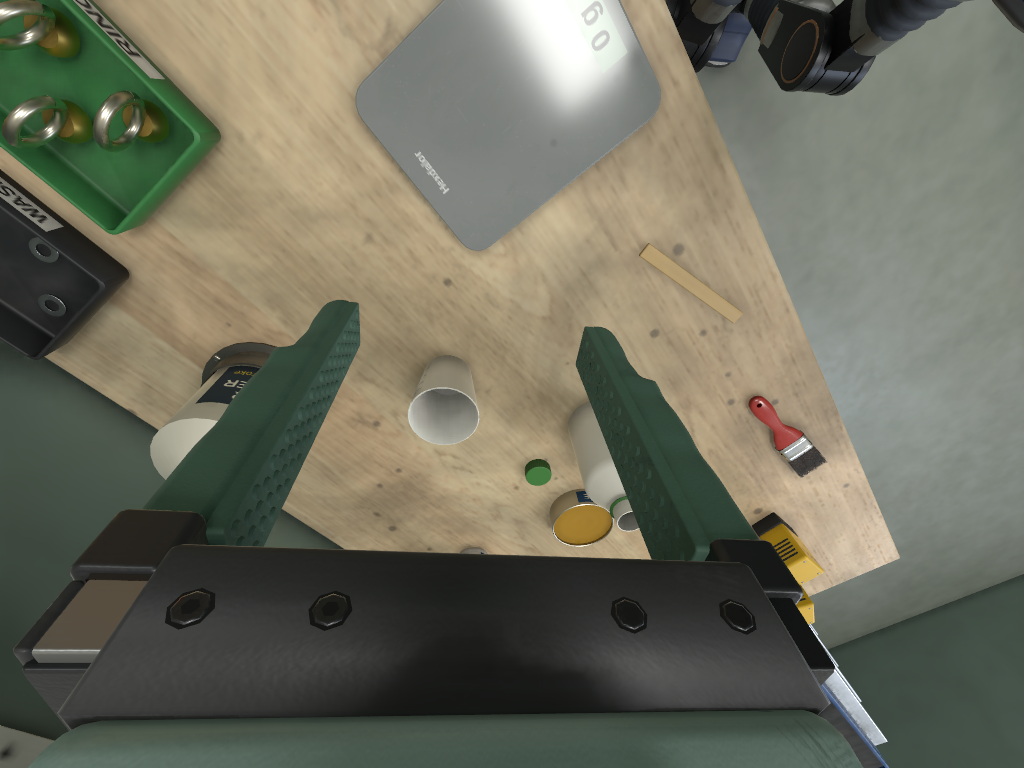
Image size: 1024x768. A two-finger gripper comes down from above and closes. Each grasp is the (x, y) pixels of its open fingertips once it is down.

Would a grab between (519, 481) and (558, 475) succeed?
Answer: No

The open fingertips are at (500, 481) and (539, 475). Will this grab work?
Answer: No

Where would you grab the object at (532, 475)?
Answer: [[517, 472], [556, 465]]

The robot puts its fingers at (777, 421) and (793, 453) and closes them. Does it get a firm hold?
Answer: No

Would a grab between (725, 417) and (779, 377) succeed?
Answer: No

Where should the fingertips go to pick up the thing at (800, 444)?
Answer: [[762, 453], [809, 421]]

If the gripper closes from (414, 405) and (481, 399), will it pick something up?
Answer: No

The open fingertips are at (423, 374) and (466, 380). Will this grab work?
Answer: No

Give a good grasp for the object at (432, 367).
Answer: [[407, 377], [485, 382]]

